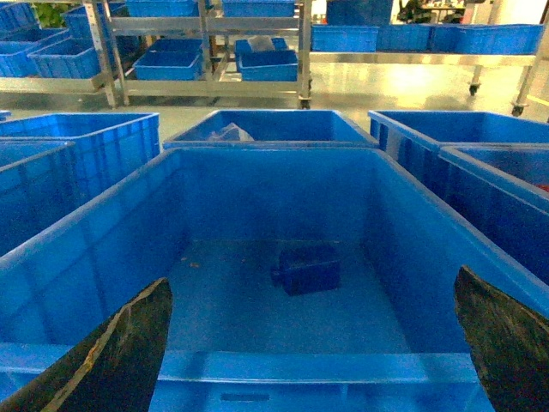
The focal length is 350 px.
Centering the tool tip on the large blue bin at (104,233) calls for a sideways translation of 16.6 cm to the left.
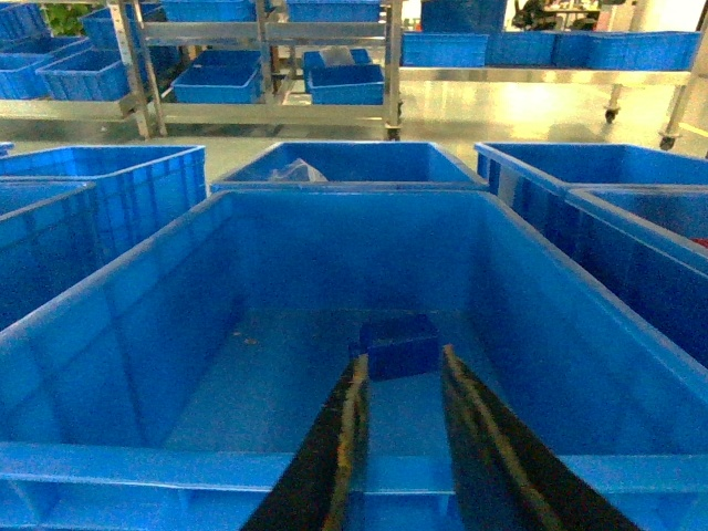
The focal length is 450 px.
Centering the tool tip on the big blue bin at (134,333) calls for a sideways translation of 16.5 cm to the left.
